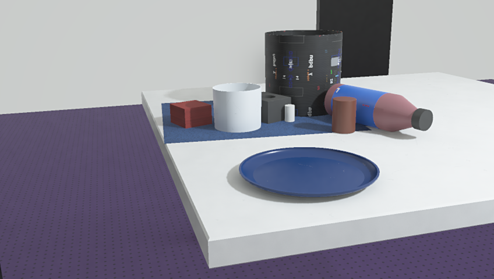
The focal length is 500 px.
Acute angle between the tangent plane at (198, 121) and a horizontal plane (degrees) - 90°
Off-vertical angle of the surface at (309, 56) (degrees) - 0°
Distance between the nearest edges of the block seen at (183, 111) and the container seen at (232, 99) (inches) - 0.3 in
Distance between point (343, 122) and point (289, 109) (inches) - 4.1 in
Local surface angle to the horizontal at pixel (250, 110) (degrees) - 89°
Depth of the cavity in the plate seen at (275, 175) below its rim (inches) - 0.3 in
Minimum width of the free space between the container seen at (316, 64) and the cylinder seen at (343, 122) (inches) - 3.2 in
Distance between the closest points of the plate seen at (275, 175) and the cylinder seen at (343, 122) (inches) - 4.3 in
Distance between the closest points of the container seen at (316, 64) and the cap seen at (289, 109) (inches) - 0.9 in
